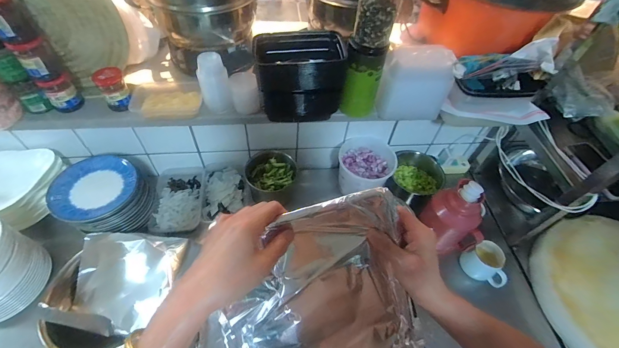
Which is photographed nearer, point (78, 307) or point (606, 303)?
point (78, 307)

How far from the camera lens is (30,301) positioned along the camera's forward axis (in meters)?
0.72

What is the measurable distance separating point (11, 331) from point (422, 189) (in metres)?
1.12

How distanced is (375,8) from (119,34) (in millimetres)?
586

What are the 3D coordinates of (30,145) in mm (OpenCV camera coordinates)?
(-769, -78, 825)

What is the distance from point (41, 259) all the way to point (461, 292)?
1152 mm

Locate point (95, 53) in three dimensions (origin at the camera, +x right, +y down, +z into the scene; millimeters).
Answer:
(-518, -291, 724)

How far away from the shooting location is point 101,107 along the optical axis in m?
0.76

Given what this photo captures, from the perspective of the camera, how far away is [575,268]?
842 mm

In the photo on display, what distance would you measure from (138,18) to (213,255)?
78.8cm

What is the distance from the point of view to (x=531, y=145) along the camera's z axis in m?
0.85

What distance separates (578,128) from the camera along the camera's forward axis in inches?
33.46

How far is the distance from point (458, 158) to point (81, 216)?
1.12 meters

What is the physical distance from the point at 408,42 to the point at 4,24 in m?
1.06

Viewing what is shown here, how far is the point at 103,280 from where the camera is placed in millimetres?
734

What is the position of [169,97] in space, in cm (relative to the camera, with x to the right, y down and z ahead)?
(-36.2, -19.8, 77.2)

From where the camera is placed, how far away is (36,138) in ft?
2.71

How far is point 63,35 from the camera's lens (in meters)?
0.68

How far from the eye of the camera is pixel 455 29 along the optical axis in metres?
0.94

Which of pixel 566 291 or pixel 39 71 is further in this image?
pixel 566 291

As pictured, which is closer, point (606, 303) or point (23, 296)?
point (23, 296)
